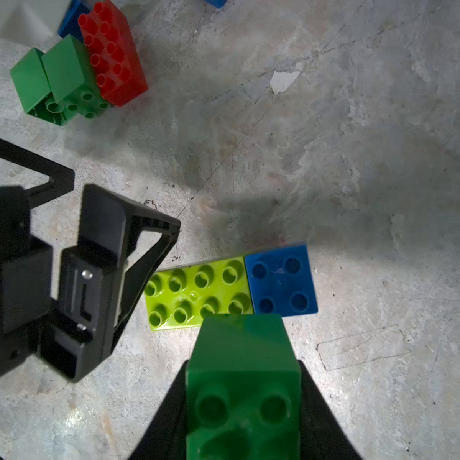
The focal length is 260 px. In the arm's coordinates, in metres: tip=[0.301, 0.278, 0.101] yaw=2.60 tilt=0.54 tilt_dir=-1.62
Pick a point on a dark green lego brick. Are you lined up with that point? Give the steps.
Dark green lego brick: at (240, 358)
Spot straight below the gripper: (239, 375)
Error right in the image ~ 0.005 m
Error up in the image ~ 0.015 m
Image right, in the arm's axes = (cos(yaw), sin(yaw)) = (cos(2.60), sin(2.60)) = (-0.857, 0.516)
Image up, in the arm's axes = (-sin(yaw), cos(yaw)) = (-0.516, -0.857)
Move = error right * image right + error up * image up = 0.005 * (-0.857, 0.516) + 0.015 * (-0.516, -0.857) = (-0.012, -0.010) m
Goal = tip + move = (0.301, 0.278) + (-0.012, -0.010) = (0.289, 0.268) m
Distance to move = sqrt((-0.012)**2 + (-0.010)**2) = 0.016 m
Lined up (within 0.02 m)? 0.016 < 0.02, so yes
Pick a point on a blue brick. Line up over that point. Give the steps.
Blue brick: at (280, 280)
Spot straight below the gripper: (239, 375)
Error right in the image ~ 0.010 m
Error up in the image ~ 0.026 m
Image right, in the arm's axes = (cos(yaw), sin(yaw)) = (cos(2.60), sin(2.60)) = (-0.857, 0.516)
Image up, in the arm's axes = (-sin(yaw), cos(yaw)) = (-0.516, -0.857)
Move = error right * image right + error up * image up = 0.010 * (-0.857, 0.516) + 0.026 * (-0.516, -0.857) = (-0.022, -0.017) m
Goal = tip + move = (0.301, 0.278) + (-0.022, -0.017) = (0.279, 0.261) m
Distance to move = sqrt((-0.022)**2 + (-0.017)**2) = 0.028 m
Lined up before moving (within 0.02 m)? 0.028 >= 0.02, so no
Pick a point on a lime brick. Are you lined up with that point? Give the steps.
Lime brick: at (197, 293)
Spot straight below the gripper: (239, 375)
Error right in the image ~ -0.037 m
Error up in the image ~ 0.016 m
Image right, in the arm's axes = (cos(yaw), sin(yaw)) = (cos(2.60), sin(2.60)) = (-0.857, 0.516)
Image up, in the arm's axes = (-sin(yaw), cos(yaw)) = (-0.516, -0.857)
Move = error right * image right + error up * image up = -0.037 * (-0.857, 0.516) + 0.016 * (-0.516, -0.857) = (0.023, -0.033) m
Goal = tip + move = (0.301, 0.278) + (0.023, -0.033) = (0.324, 0.245) m
Distance to move = sqrt(0.023**2 + (-0.033)**2) = 0.040 m
Lined up (within 0.02 m)? 0.040 >= 0.02, so no
